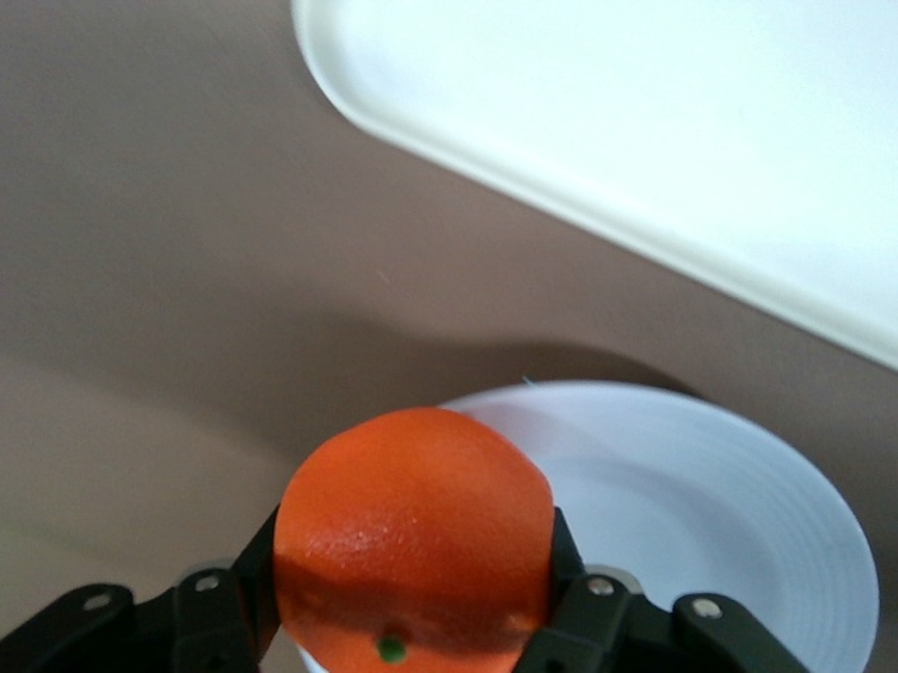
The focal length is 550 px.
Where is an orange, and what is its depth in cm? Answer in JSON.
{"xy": [414, 512], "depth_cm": 12.3}
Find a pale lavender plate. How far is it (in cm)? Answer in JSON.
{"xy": [702, 519], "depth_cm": 20.6}
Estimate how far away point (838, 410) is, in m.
0.200
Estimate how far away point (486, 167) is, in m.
0.175
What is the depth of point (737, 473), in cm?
18.8
